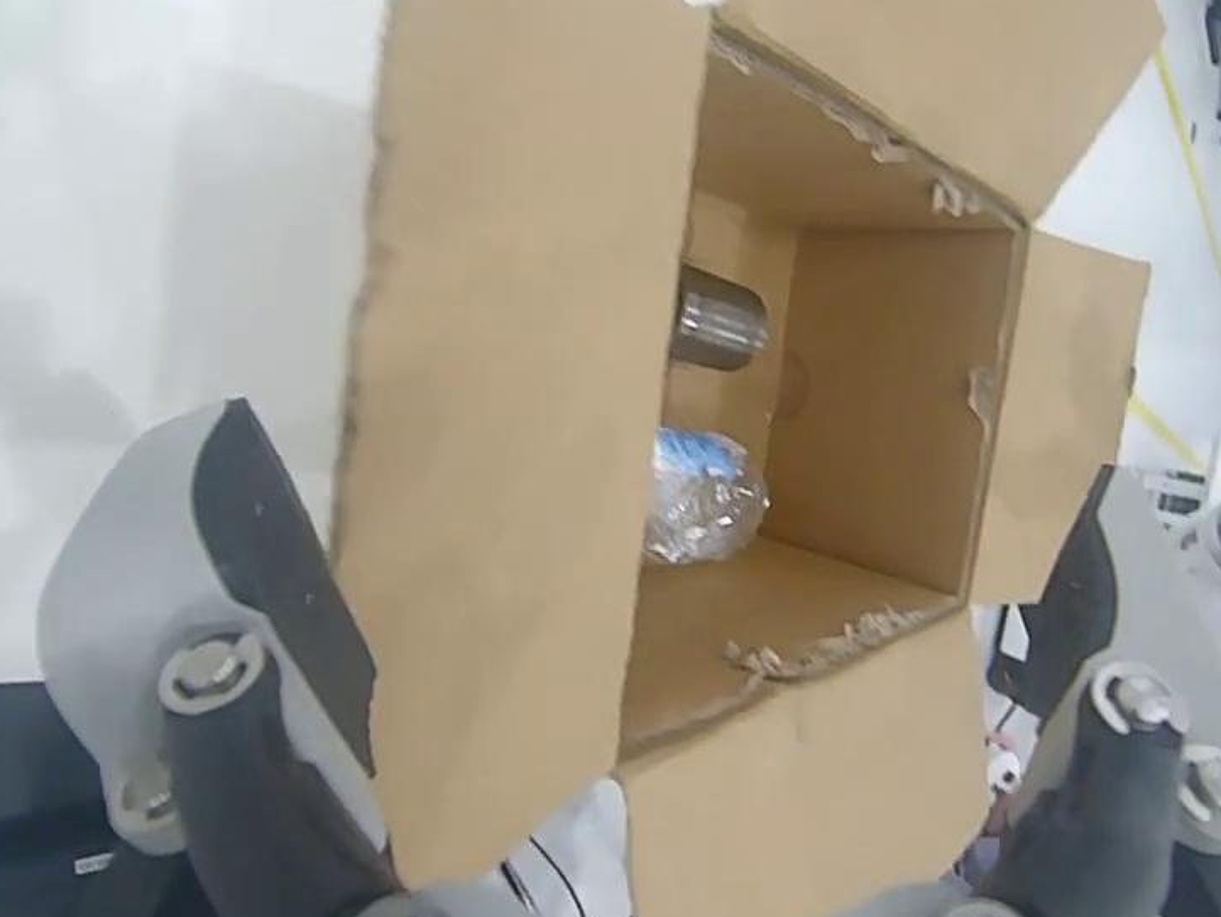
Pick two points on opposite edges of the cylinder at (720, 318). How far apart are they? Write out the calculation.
Actual size ≈ 4.9 cm
Edges: (711, 370), (728, 282)
Apparent size = sqrt((728 - 711)^2 + (370 - 282)^2) = 90 px
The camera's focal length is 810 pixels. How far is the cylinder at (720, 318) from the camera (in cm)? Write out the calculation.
Distance = focal length * actual size / apparent size = 810 * 4.9 / 90 = 44.1 cm
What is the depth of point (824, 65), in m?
0.276
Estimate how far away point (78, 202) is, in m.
0.255
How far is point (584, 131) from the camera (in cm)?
20.0
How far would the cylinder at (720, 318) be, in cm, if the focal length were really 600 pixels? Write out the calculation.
Distance = focal length * actual size / apparent size = 600 * 4.9 / 90 = 32.7 cm
